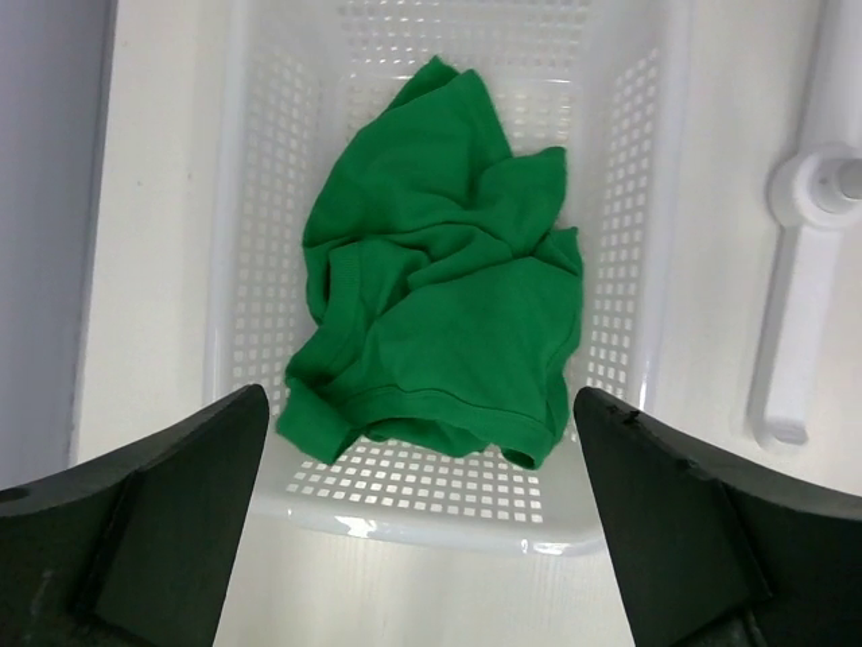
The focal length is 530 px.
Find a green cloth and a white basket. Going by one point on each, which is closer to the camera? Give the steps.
Green cloth: at (445, 295), depth: about 32.8 cm
White basket: at (585, 74), depth: about 37.2 cm
Comparison: 32.8 < 37.2
Answer: green cloth
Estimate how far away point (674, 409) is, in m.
0.39
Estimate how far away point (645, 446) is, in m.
0.10
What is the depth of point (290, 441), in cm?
35.6
